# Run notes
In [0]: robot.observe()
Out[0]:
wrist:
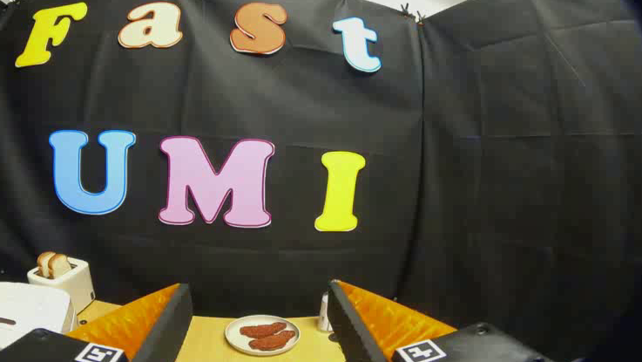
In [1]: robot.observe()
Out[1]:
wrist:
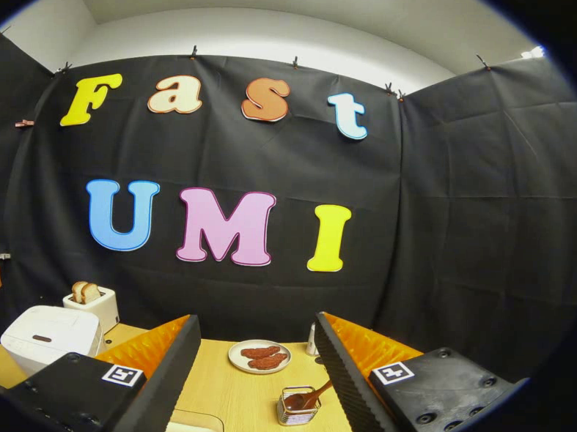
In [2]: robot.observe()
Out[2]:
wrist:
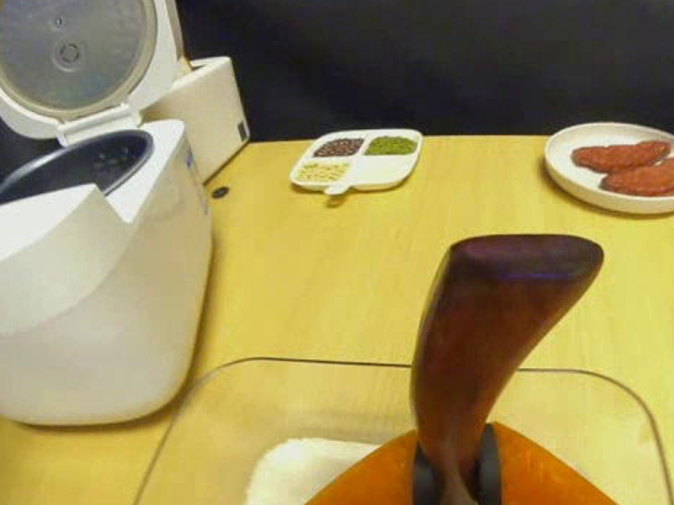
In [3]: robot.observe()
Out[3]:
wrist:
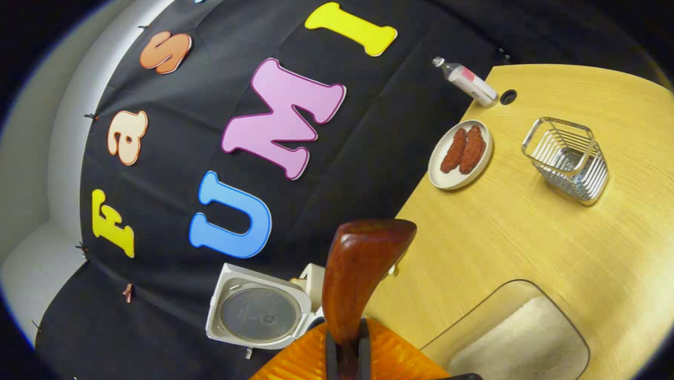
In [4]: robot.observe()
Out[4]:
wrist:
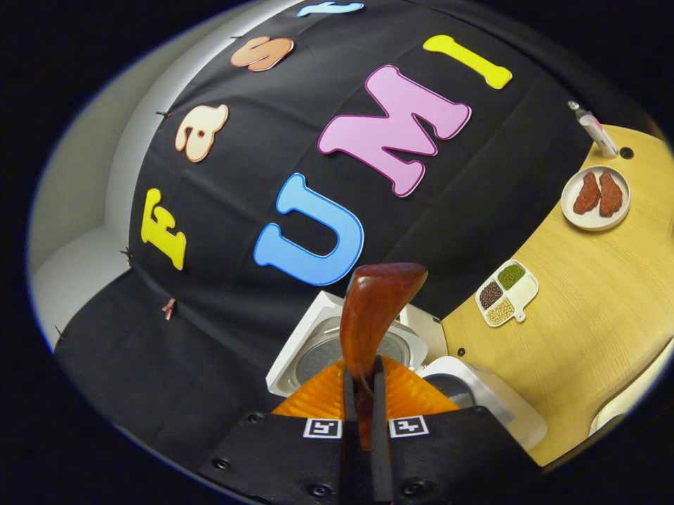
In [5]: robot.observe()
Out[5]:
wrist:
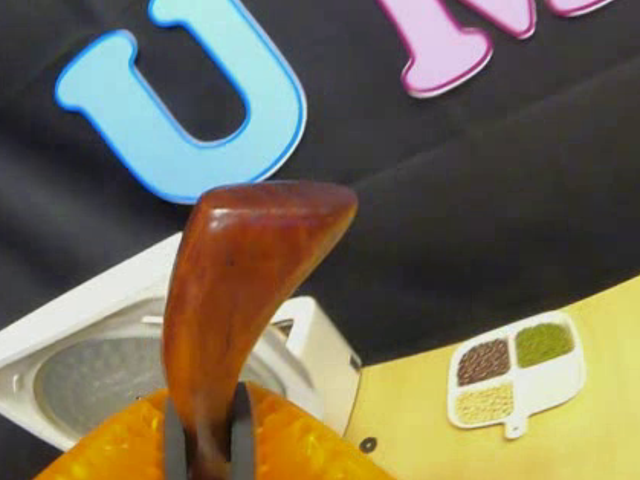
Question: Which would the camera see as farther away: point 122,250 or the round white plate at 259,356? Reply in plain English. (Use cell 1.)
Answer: Farther: point 122,250

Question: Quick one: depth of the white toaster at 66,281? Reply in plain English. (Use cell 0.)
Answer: It's roughly 45.5 centimetres from the lens.

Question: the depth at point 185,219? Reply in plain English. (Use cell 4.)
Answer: Point 185,219 sits about 65.4 centimetres away.

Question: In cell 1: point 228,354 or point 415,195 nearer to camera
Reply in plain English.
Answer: Point 228,354 is closer to the camera.

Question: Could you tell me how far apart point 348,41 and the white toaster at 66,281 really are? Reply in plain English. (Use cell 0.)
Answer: Approximately 134.6 centimetres.

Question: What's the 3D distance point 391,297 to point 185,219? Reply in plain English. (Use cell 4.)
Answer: Roughly 81.2 centimetres in a straight line.

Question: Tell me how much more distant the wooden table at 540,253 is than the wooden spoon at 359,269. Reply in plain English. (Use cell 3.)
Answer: My estimate is 14.5 centimetres.

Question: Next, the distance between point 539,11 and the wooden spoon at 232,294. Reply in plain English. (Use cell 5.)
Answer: Close to 55.2 centimetres.

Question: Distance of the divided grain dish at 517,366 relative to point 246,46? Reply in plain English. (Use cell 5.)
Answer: approx 54.0 centimetres

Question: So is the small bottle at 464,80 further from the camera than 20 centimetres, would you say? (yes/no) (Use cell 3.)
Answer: Yes.

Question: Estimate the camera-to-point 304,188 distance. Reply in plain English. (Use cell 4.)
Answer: Its depth is about 58.3 centimetres.

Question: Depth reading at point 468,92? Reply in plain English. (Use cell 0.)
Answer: The camera is 95.0 centimetres from point 468,92.

